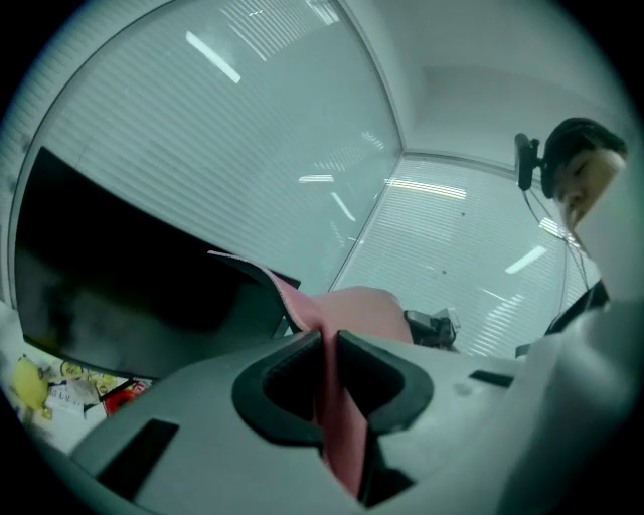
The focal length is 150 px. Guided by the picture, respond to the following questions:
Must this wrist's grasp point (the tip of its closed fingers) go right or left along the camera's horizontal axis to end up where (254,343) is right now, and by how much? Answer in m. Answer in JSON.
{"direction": "left", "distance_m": 0.193}

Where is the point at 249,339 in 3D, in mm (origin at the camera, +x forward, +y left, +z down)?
(338, 191, 211)

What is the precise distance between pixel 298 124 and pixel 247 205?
317 millimetres

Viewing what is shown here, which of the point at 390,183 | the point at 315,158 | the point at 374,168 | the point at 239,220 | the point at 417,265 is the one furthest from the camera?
the point at 390,183

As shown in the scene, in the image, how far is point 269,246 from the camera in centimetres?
50.3

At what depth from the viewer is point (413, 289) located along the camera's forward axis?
65.5 centimetres

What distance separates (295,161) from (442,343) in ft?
2.168

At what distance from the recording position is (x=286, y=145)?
0.406 m

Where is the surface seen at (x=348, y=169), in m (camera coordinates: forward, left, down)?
(0.635, -0.114, -0.402)

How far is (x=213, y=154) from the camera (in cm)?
28.6

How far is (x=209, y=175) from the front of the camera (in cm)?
30.1

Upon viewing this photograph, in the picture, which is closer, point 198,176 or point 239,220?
point 198,176

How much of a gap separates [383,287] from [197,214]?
79.3cm

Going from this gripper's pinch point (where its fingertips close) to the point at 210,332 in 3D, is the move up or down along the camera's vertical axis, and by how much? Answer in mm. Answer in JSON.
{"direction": "down", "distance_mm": 109}

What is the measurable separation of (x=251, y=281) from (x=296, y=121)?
50.2 cm

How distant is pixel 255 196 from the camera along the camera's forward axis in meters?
0.407

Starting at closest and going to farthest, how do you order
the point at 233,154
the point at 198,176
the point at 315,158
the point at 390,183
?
the point at 198,176 < the point at 233,154 < the point at 315,158 < the point at 390,183

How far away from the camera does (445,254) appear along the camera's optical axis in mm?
623

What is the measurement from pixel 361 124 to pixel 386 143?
0.972ft

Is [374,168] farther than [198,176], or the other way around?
[374,168]

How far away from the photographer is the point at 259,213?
17.20 inches

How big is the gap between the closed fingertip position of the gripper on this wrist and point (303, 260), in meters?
0.542

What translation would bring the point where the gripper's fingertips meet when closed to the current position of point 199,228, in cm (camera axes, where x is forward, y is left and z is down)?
(22.0, 33.2, -12.7)

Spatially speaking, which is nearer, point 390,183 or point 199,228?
point 199,228

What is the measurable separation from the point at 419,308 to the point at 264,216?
739mm

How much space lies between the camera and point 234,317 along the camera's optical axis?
11.70 inches

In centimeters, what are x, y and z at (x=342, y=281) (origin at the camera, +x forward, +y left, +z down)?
(86.5, -10.8, 13.9)
